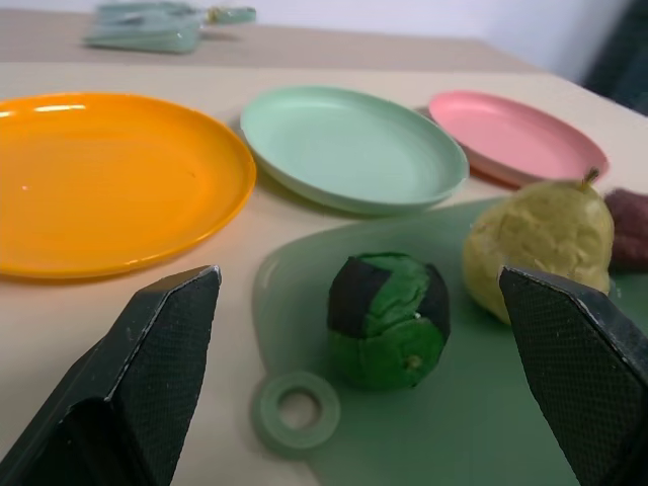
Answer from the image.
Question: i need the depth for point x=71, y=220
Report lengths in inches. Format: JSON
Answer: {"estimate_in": 8.8}

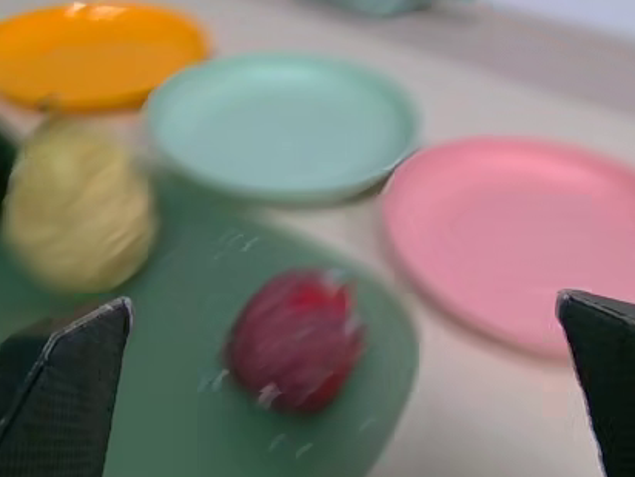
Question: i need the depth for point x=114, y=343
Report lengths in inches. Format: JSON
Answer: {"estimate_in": 3.5}

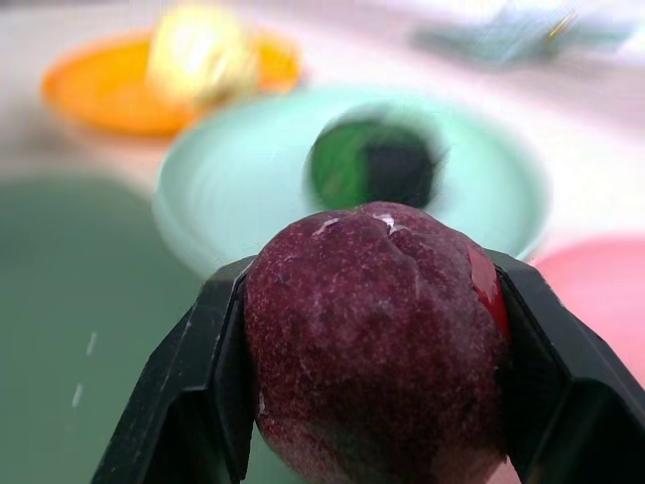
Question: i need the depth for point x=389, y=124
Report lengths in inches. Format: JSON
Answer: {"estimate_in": 6.4}

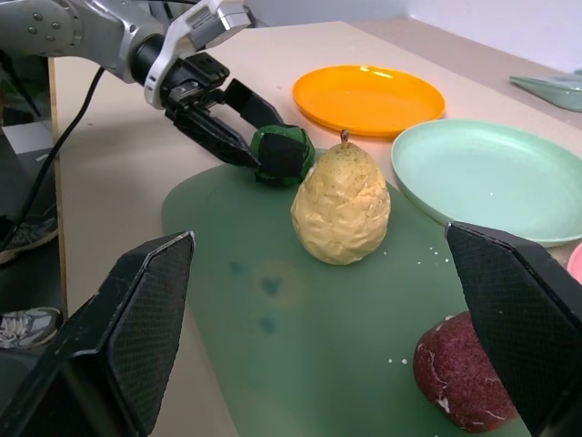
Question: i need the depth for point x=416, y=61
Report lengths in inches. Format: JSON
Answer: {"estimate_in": 24.4}

